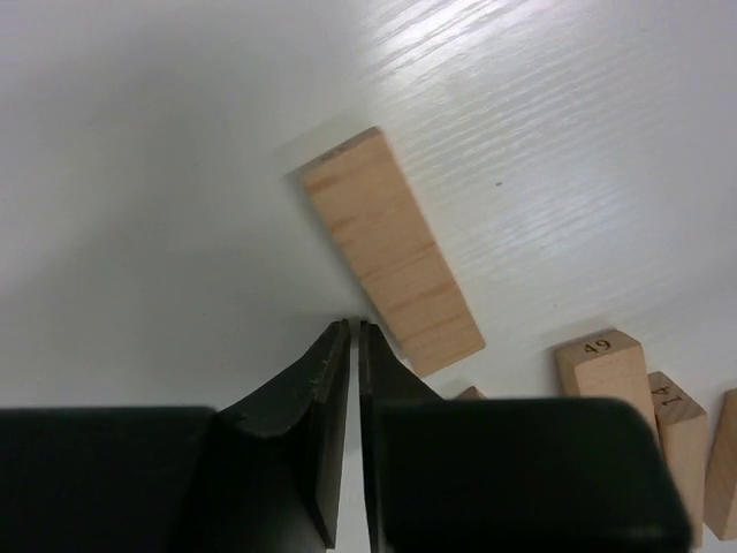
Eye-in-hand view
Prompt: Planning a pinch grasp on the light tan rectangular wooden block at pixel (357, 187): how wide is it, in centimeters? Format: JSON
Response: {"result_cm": 2.3}

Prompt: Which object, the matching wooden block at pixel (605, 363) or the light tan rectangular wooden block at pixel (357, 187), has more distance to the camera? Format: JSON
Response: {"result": "matching wooden block"}

